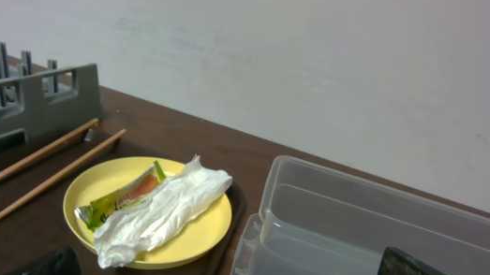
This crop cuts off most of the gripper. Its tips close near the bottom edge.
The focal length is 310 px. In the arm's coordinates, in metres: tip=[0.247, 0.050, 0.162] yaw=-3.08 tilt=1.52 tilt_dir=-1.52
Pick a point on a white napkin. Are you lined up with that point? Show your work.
White napkin: at (143, 225)
Where the gripper would land if it went straight down: below the picture
Offset right in the picture ≈ -0.060 m
Offset up in the picture ≈ 0.177 m
Picture right, in the arm's axes = (cos(yaw), sin(yaw)) = (cos(-3.08), sin(-3.08)) = (-0.998, -0.062)
Picture up, in the arm's axes = (-sin(yaw), cos(yaw)) = (0.062, -0.998)
Move = offset right × picture right + offset up × picture up = -0.060 × (-0.998, -0.062) + 0.177 × (0.062, -0.998) = (0.071, -0.173) m
Target = tip + move = (0.247, 0.050) + (0.071, -0.173) = (0.318, -0.123) m
Length of the move = √(0.071² + (-0.173)²) = 0.187 m
Lined up (within 0.02 m)? 0.187 ≥ 0.02, so no
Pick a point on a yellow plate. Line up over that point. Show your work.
Yellow plate: at (111, 174)
Where the gripper would land if it went straight down: below the picture
Offset right in the picture ≈ -0.124 m
Offset up in the picture ≈ 0.270 m
Picture right, in the arm's axes = (cos(yaw), sin(yaw)) = (cos(-3.08), sin(-3.08)) = (-0.998, -0.062)
Picture up, in the arm's axes = (-sin(yaw), cos(yaw)) = (0.062, -0.998)
Move = offset right × picture right + offset up × picture up = -0.124 × (-0.998, -0.062) + 0.270 × (0.062, -0.998) = (0.140, -0.262) m
Target = tip + move = (0.247, 0.050) + (0.140, -0.262) = (0.387, -0.212) m
Length of the move = √(0.140² + (-0.262)²) = 0.297 m
Lined up already (within 0.02 m)? 0.297 ≥ 0.02, so no
